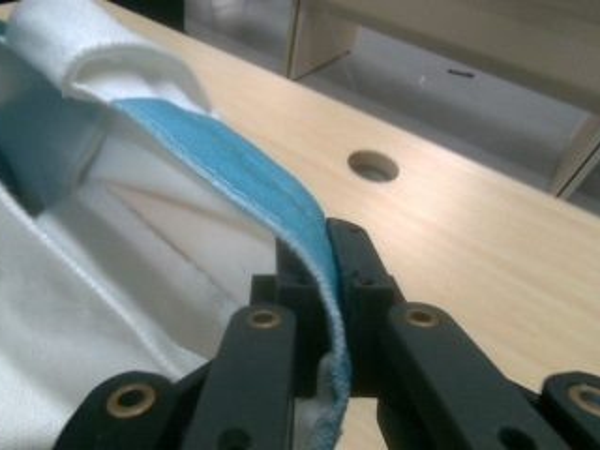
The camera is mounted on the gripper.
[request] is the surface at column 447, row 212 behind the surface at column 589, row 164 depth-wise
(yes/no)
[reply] No
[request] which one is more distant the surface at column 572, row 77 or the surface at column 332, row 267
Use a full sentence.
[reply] In this photo, of the surface at column 572, row 77 and the surface at column 332, row 267, the more distant one is the surface at column 572, row 77.
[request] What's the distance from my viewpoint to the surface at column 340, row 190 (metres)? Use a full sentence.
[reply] From the lens, the surface at column 340, row 190 is about 0.36 metres away.
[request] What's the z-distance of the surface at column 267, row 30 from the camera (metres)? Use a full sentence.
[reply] The surface at column 267, row 30 is at a depth of 2.11 metres.
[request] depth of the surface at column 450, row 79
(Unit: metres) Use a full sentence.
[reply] By my estimate, the surface at column 450, row 79 is 2.04 metres from the camera.
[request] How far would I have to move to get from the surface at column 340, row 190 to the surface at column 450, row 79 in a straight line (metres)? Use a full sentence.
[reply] The surface at column 340, row 190 and the surface at column 450, row 79 are 1.95 metres apart.
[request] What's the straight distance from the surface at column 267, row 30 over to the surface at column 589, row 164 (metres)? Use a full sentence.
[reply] The segment joining the surface at column 267, row 30 and the surface at column 589, row 164 has a length of 1.57 metres.
